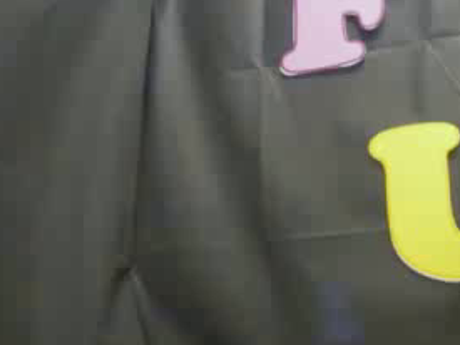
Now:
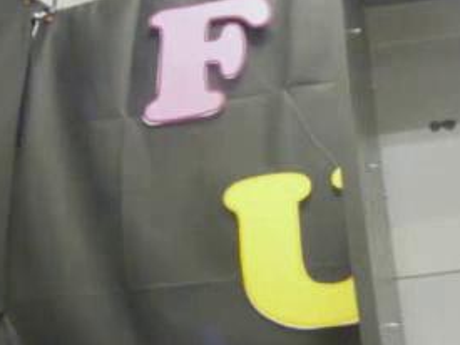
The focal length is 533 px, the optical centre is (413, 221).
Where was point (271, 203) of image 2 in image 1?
[418, 154]
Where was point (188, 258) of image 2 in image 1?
[332, 209]
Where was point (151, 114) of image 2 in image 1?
[288, 65]
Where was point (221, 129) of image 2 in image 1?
[363, 80]
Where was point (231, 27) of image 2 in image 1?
out of view
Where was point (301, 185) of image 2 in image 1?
[450, 135]
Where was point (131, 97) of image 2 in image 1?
[266, 48]
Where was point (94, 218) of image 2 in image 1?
[231, 170]
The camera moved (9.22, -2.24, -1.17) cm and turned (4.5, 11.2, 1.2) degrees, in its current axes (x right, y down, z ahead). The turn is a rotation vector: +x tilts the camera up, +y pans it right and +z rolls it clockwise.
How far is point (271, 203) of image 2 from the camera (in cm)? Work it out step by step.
In image 1: (418, 154)
Lens distortion: too large to triangulate
Estimated depth ≈ 101.1 cm
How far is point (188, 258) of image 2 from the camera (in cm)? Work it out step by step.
In image 1: (332, 209)
Lens distortion: too large to triangulate
Estimated depth ≈ 98.4 cm
